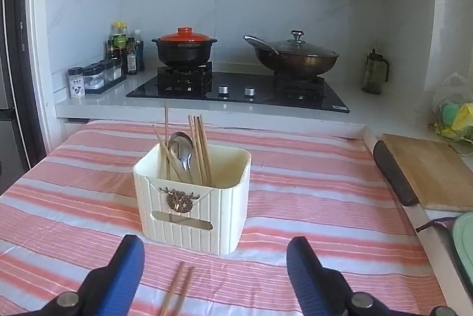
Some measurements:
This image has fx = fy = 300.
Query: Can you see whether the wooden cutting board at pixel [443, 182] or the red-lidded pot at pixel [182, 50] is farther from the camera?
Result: The red-lidded pot.
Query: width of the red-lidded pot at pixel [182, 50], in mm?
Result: Approximately 203 mm.
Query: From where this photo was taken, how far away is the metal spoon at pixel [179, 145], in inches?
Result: Approximately 20.5 in.
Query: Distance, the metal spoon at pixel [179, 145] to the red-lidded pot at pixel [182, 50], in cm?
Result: Approximately 64.4 cm.
